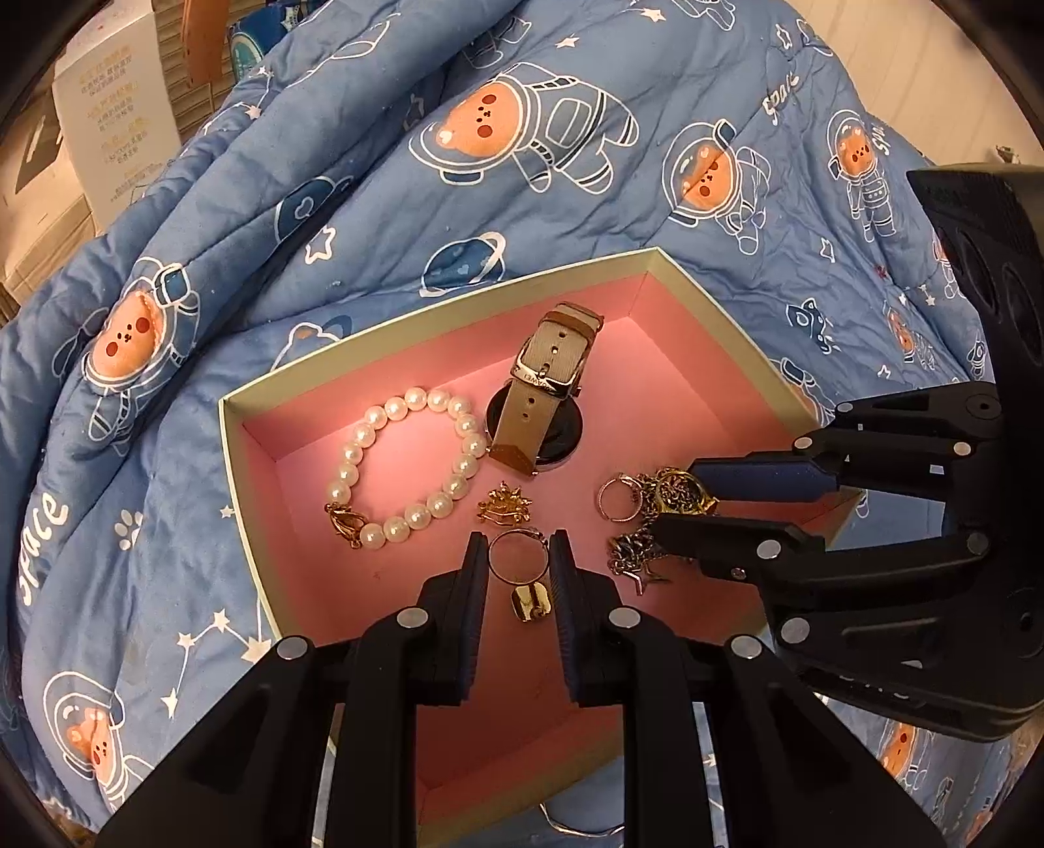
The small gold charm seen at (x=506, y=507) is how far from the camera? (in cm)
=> 14.4 centimeters
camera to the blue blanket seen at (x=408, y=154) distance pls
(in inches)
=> 6.1 inches
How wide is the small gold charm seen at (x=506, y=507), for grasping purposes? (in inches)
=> 0.7 inches
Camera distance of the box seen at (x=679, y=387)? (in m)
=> 0.192 meters
